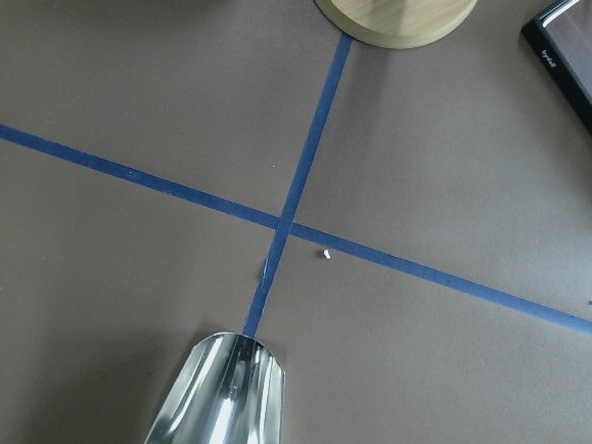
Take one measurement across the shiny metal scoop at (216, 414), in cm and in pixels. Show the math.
Actual size ≈ 8.7 cm
Edge pixels: (160, 410), (280, 419)
Apparent size = sqrt((280 - 160)^2 + (419 - 410)^2) = 120 px
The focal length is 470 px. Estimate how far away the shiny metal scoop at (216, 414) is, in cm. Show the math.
Distance = focal length * actual size / apparent size = 470 * 8.7 / 120 = 34.1 cm
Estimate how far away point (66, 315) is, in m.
0.349
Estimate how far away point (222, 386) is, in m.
0.339
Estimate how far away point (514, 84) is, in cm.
38.0
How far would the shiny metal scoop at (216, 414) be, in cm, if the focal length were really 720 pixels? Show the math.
Distance = focal length * actual size / apparent size = 720 * 8.7 / 120 = 52.2 cm
